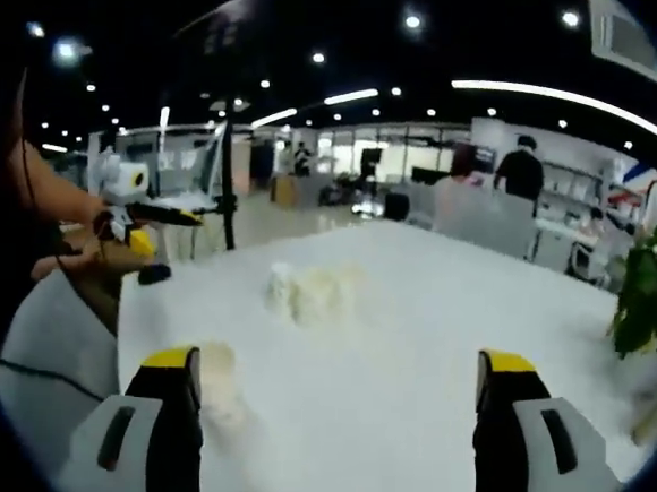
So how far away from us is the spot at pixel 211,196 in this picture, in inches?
25.8 inches.
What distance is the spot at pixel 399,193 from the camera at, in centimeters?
414.5 centimeters.
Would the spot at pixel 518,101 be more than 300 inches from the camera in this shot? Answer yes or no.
No.
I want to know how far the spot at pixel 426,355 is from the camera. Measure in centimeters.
32.5 centimeters.
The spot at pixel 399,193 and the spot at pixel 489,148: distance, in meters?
1.998 meters.
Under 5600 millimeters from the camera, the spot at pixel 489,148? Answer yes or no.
Yes.
